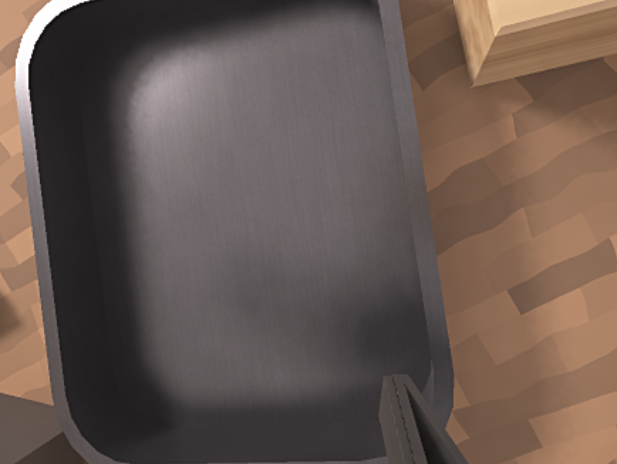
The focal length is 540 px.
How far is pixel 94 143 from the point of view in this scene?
18.8cm

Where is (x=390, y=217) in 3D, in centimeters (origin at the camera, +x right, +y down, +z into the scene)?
(2.5, -0.5, 16.8)

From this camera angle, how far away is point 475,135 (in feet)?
0.54

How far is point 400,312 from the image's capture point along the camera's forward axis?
17.0cm

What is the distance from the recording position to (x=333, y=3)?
0.17 metres

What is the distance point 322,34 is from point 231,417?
0.13m

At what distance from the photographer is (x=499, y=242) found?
165mm

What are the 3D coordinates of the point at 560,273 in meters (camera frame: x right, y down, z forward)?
(0.074, 0.012, 0.163)

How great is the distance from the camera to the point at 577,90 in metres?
0.16

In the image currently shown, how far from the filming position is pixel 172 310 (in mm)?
186

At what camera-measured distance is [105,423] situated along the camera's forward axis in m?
0.18
